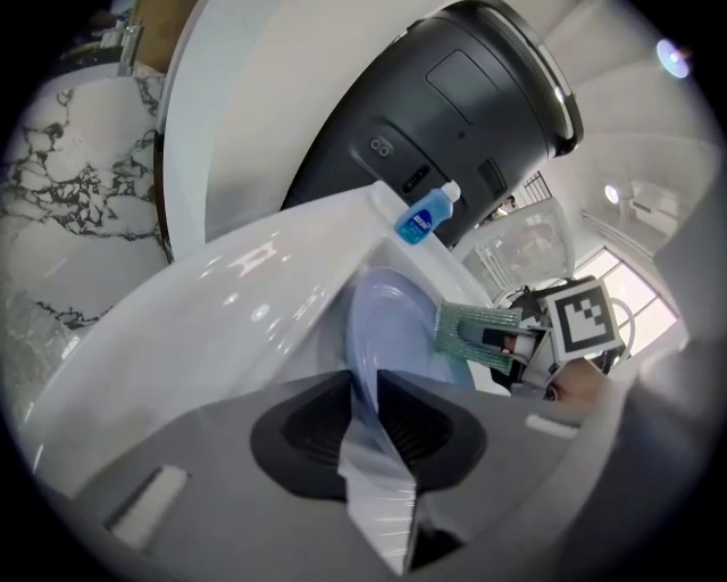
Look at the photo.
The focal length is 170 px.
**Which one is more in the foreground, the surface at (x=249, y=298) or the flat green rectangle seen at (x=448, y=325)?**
surface at (x=249, y=298)

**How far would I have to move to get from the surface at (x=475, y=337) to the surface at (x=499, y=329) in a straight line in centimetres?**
3.3

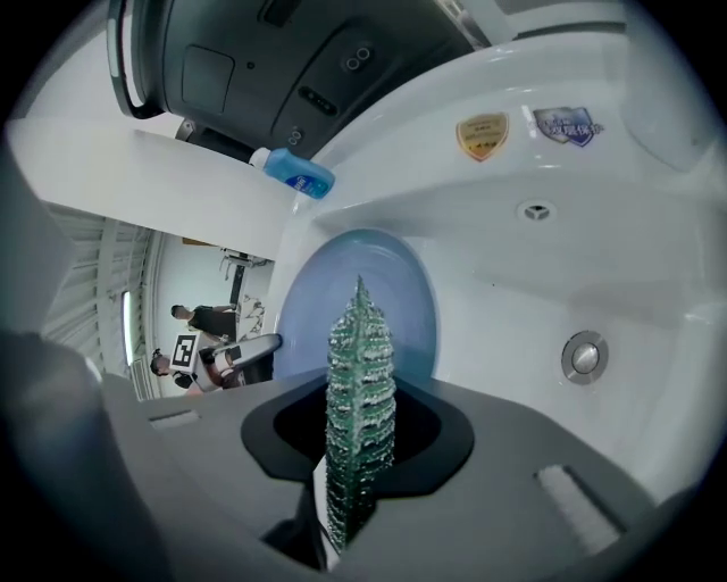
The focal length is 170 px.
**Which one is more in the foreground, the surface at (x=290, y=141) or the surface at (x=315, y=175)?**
surface at (x=315, y=175)

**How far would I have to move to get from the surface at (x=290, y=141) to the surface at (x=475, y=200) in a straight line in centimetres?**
46.2

